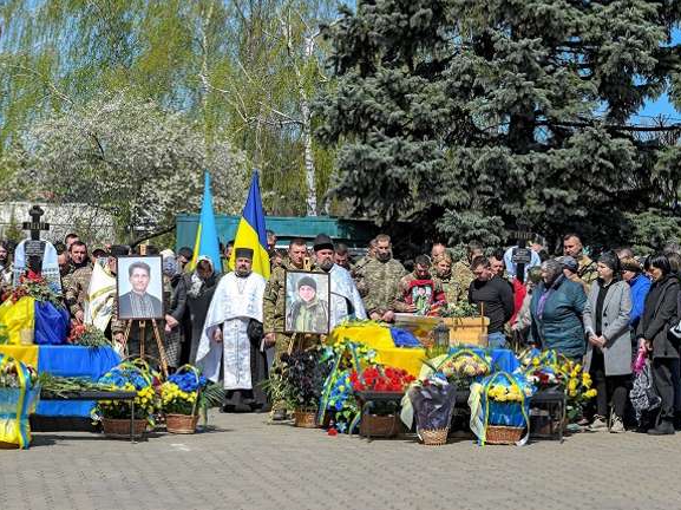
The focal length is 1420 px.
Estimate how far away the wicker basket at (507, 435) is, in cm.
1384.4
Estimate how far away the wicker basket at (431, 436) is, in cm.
1366.4
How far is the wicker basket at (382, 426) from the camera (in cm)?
1406.2
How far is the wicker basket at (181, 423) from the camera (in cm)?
1437.5
